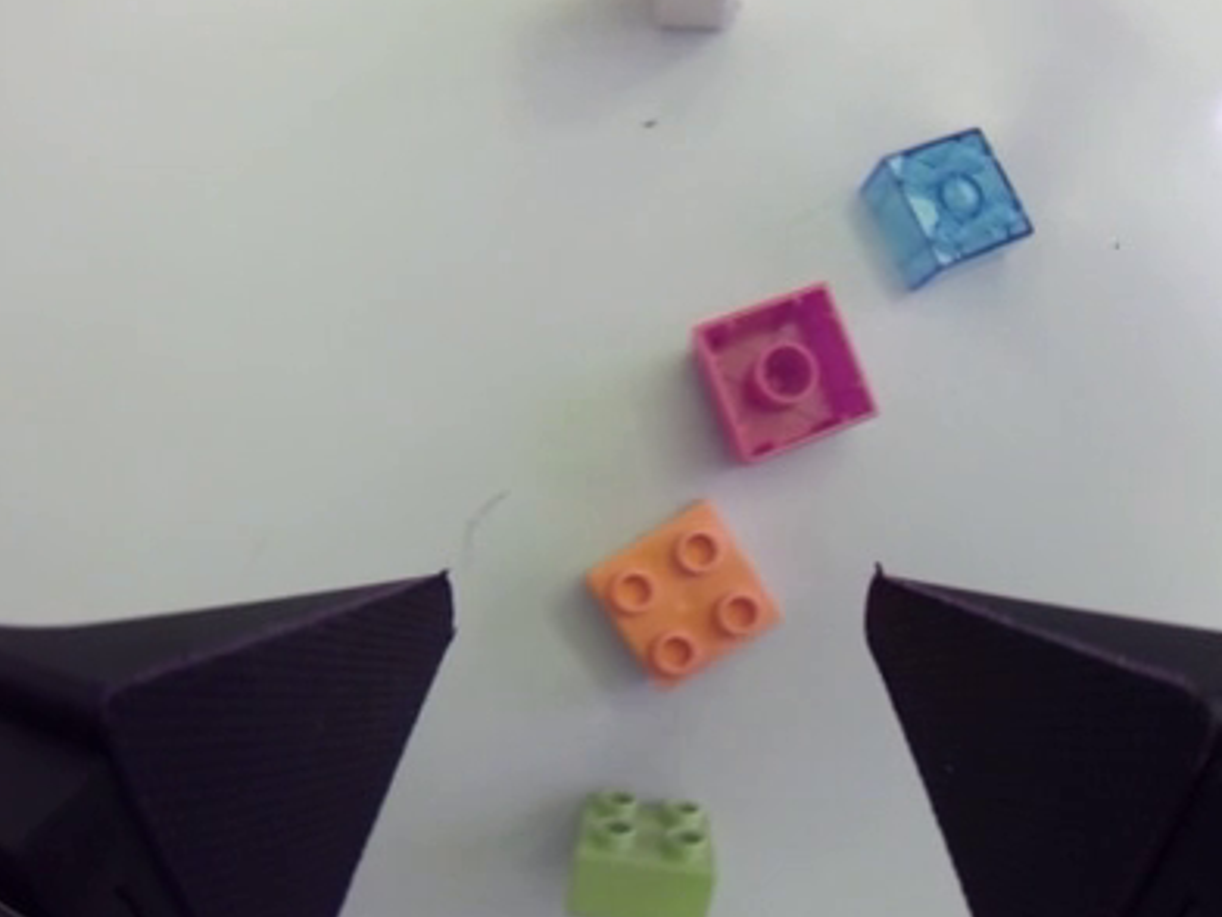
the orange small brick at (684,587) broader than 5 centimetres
No.
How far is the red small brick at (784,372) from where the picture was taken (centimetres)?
Roughly 15.3 centimetres.
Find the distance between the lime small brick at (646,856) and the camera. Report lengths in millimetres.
It's about 132 millimetres away.
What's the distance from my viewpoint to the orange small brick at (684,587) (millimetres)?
About 152 millimetres from the camera.
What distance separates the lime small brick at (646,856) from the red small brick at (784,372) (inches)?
Estimated: 4.4 inches.
